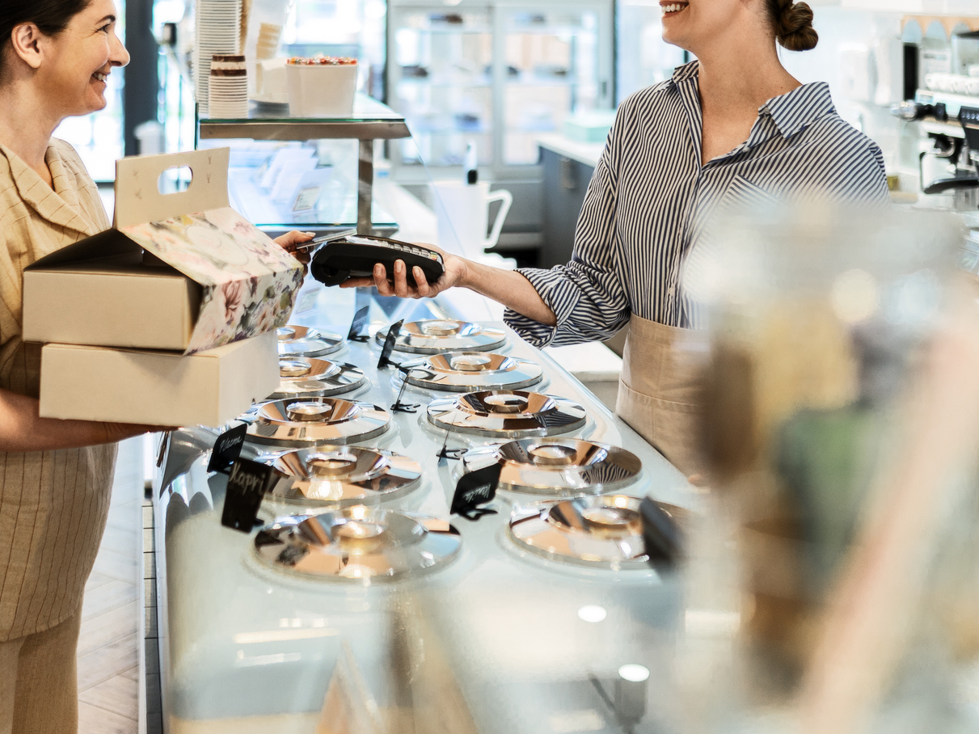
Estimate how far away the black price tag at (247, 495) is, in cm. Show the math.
Endpoints: (255, 461), (237, 530)
Real size ≈ 7.8 cm
Size in pixels = √((255 − 237)² + (530 − 461)²) = 71 px
Focal length ≈ 1400 px
Distance from the camera = focal length × real size ÷ size in pixels = 1400 × 7.8 ÷ 71 = 153.8 cm
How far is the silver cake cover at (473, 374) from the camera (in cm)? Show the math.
Endpoints: (404, 378), (542, 370)
Real size ≈ 20.5 cm
Size in pixels = √((542 − 404)² + (378 − 370)²) = 138 px
Distance from the camera = focal length × real size ÷ size in pixels = 1400 × 20.5 ÷ 138 = 208.0 cm
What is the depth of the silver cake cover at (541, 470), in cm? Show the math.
Endpoints: (463, 460), (642, 469)
Real size ≈ 20.7 cm
Size in pixels = √((642 − 463)² + (469 − 460)²) = 179 px
Distance from the camera = focal length × real size ÷ size in pixels = 1400 × 20.7 ÷ 179 = 161.9 cm
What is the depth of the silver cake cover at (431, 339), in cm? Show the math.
Endpoints: (371, 338), (506, 338)
Real size ≈ 22.3 cm
Size in pixels = 506 − 371 = 135 px
Distance from the camera = focal length × real size ÷ size in pixels = 1400 × 22.3 ÷ 135 = 231.3 cm
